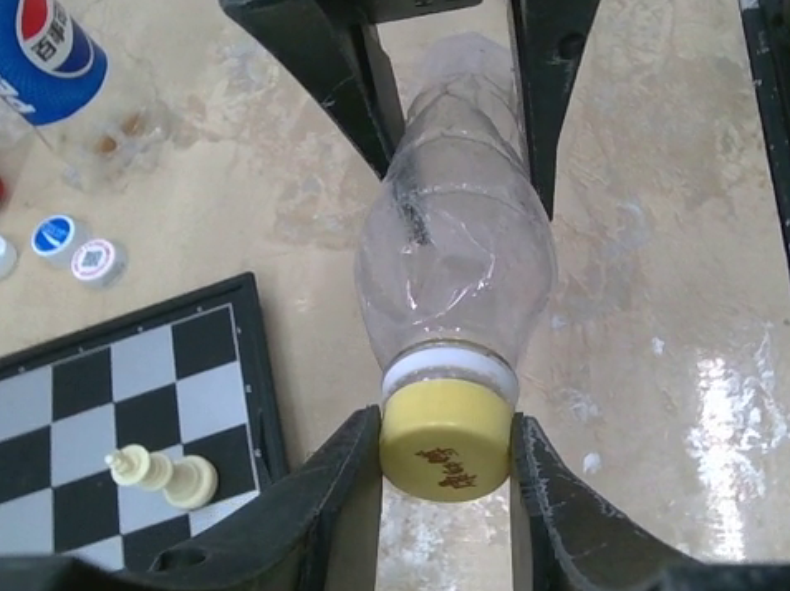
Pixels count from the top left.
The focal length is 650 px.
Distance, please: fingertips to the yellow cap. Report lengths in centimetres. Return JSON. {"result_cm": 1.9}
how far is the bottle near 457,252 away from the gripper tips
Report lengths in centimetres. Return JSON. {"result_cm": 4.2}
